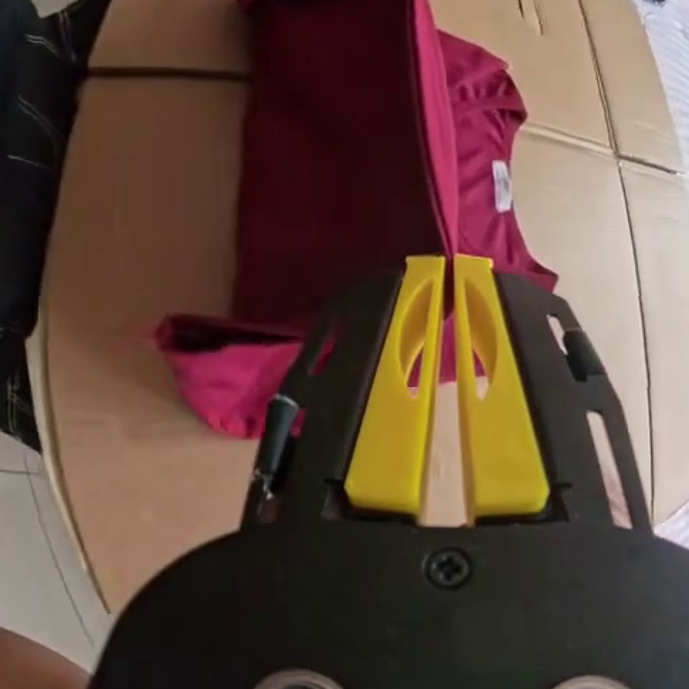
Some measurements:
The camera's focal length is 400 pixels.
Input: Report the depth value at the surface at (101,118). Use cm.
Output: About 45.4 centimetres
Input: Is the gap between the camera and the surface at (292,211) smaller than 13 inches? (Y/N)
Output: N
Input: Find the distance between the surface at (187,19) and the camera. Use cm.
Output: About 46.6 centimetres
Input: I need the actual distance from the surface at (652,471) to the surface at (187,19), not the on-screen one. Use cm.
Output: About 129.5 centimetres
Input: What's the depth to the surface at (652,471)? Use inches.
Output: About 28.9 inches
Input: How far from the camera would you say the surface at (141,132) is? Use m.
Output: About 0.469 metres
